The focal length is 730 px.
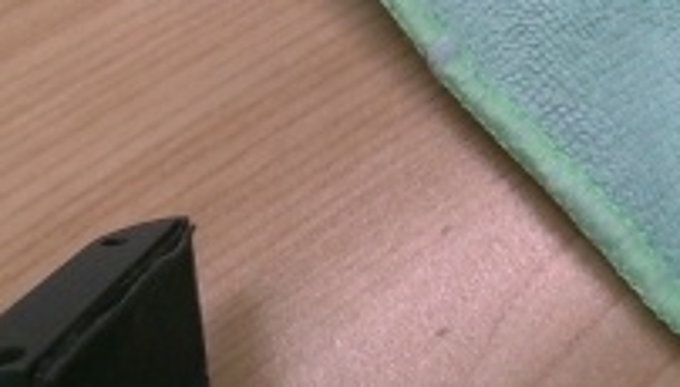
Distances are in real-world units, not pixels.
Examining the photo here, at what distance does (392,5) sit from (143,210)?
0.051 metres

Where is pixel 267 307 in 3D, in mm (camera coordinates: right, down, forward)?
(-10, 17, 109)

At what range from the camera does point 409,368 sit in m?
0.102

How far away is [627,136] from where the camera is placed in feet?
0.331

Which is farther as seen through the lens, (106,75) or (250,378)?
(106,75)

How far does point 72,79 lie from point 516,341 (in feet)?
0.283

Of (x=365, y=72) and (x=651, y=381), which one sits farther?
(x=365, y=72)

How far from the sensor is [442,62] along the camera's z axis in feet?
0.369

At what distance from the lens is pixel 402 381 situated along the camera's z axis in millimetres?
101

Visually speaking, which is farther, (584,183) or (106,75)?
(106,75)

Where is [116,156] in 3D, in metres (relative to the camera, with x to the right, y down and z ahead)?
(-0.035, -0.006, 0.125)

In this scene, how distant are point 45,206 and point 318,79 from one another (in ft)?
0.156

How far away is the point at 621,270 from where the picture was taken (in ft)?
0.335

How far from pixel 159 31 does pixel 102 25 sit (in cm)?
1.0

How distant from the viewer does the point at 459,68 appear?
110mm

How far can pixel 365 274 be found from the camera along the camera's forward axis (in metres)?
0.109

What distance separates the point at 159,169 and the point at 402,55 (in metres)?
0.043

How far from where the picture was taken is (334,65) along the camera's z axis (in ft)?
0.414

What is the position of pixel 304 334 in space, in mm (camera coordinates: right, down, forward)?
(-5, 21, 107)

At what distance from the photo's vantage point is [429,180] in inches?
4.50

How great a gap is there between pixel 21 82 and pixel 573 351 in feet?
0.332
